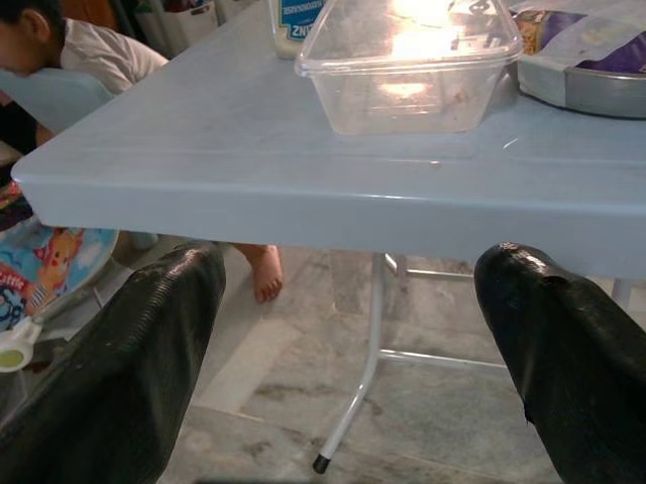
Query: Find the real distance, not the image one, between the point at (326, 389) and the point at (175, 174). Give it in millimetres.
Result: It's about 754 mm.
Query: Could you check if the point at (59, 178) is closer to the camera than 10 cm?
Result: no
